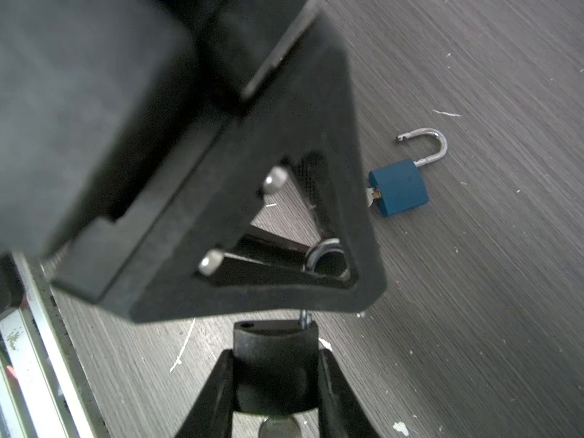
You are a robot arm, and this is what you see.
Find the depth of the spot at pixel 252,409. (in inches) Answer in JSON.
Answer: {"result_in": 3}
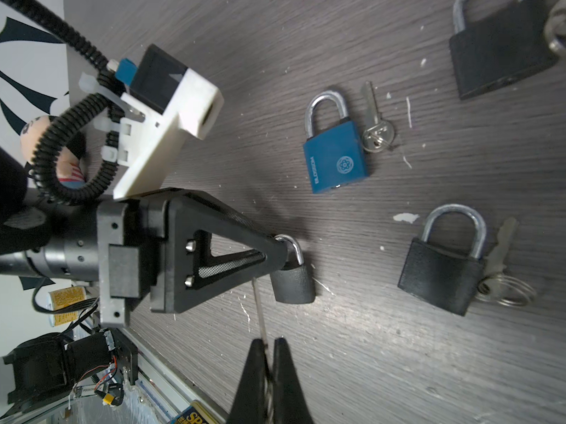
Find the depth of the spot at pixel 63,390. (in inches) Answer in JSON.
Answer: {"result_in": 14}
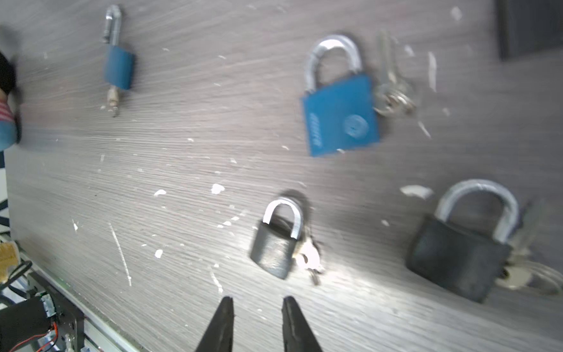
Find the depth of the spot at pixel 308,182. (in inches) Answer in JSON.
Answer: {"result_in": 6}
